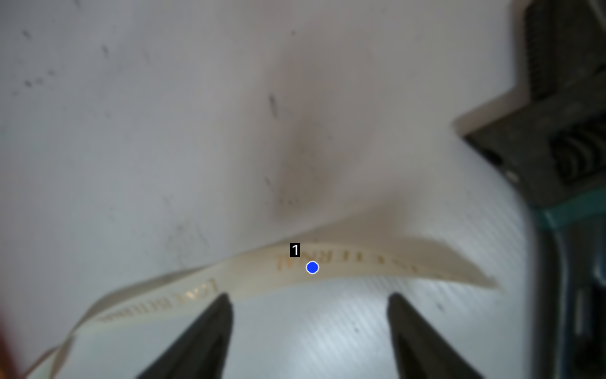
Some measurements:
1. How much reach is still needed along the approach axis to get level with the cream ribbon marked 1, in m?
Around 0.030m
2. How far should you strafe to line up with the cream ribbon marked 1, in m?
Right 0.003m
